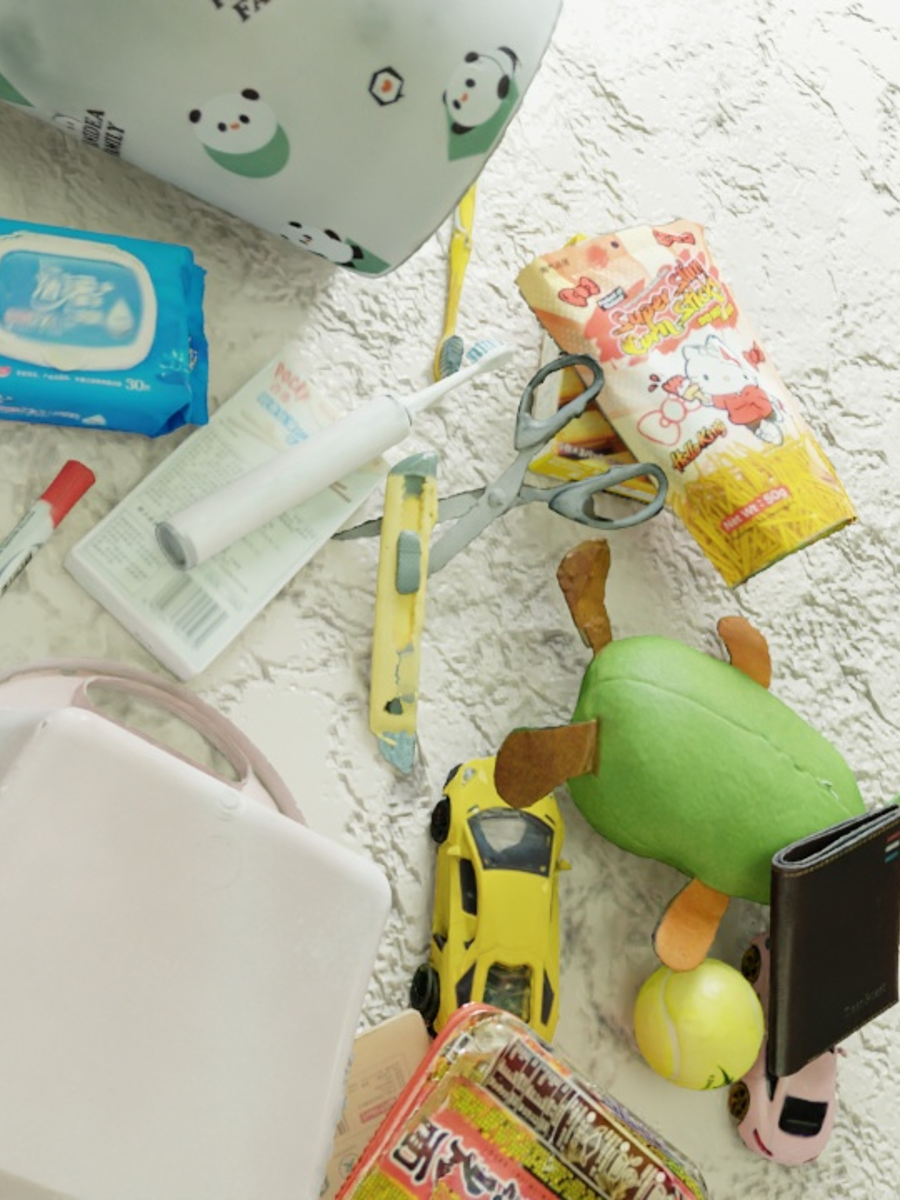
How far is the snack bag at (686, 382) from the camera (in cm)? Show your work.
Opposite edges: (597, 234), (778, 561)
True span across the view ≈ 20.4 cm
Span in pixels = √((778 - 597)² + (561 - 234)²) = 374 px
Focal length ≈ 1530 px
Distance = focal length × true span / span in pixels = 1530 × 20.4 / 374 = 83.5 cm
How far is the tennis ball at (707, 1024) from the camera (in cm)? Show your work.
Opposite edges: (632, 1024), (764, 1024)
True span across the view ≈ 6.7 cm
Span in pixels = 764 - 632 = 132 px
Distance = focal length × true span / span in pixels = 1530 × 6.7 / 132 = 77.7 cm
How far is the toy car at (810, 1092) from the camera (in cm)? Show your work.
Opposite edges: (767, 935), (746, 1146)
True span across the view ≈ 11.3 cm
Span in pixels = √((767 - 746)² + (1146 - 935)²) = 212 px
Distance = focal length × true span / span in pixels = 1530 × 11.3 / 212 = 81.6 cm
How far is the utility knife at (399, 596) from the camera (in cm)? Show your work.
Opposite edges: (419, 453), (395, 770)
True span across the view ≈ 16.2 cm
Span in pixels = √((419 - 395)² + (770 - 453)²) = 318 px
Distance = focal length × true span / span in pixels = 1530 × 16.2 / 318 = 77.9 cm
